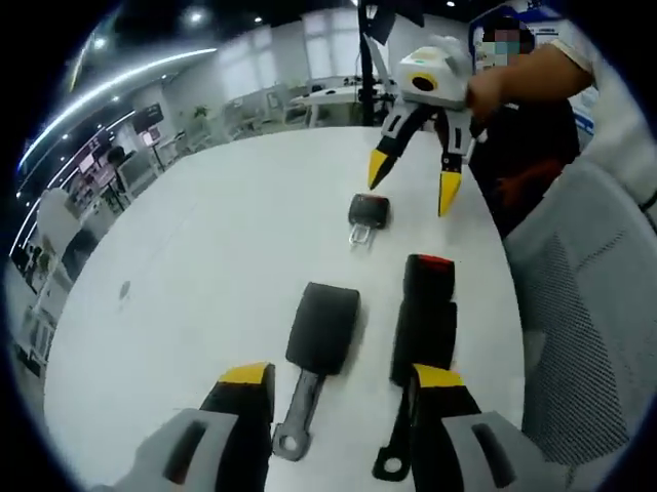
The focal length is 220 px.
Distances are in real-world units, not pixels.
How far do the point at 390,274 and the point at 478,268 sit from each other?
11.5cm

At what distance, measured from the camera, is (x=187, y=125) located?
2.35 meters

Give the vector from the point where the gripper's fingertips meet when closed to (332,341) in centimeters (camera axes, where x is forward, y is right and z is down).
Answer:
(5.2, -0.8, 0.7)

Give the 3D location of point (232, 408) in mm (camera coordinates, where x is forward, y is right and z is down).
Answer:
(61, -39, 56)

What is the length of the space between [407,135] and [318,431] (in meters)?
0.31

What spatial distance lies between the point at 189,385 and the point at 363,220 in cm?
28.5

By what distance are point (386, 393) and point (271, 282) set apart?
167mm

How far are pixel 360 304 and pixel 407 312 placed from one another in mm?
51

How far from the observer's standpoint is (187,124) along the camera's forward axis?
7.651ft

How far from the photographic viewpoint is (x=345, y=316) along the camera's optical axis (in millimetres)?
181

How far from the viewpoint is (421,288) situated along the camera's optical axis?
188mm

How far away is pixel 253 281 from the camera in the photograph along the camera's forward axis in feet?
0.79

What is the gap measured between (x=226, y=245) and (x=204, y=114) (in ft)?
11.93

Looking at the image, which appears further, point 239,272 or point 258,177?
point 258,177

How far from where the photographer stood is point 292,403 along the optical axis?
14.9cm

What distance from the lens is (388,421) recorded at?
13.6cm

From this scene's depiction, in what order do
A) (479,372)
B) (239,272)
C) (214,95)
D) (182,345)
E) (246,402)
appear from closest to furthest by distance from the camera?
(246,402) → (479,372) → (182,345) → (239,272) → (214,95)

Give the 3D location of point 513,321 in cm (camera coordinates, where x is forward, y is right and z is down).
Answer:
(17.4, 19.3, 6.6)

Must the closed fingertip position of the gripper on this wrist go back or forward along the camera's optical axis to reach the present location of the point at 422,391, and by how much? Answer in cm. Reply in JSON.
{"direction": "back", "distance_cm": 3.9}

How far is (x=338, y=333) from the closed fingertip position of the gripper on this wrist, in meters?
0.06

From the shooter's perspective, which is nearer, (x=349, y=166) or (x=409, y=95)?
(x=409, y=95)

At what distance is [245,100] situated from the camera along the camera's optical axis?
8.251 feet

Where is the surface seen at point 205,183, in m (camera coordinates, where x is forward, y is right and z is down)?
(0.456, -0.334, -0.196)

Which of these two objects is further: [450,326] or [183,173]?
[183,173]

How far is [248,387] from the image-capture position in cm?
7.6

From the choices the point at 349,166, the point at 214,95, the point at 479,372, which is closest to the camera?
the point at 479,372

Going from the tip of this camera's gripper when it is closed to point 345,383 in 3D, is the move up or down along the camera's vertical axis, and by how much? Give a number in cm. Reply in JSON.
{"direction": "down", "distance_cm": 4.5}
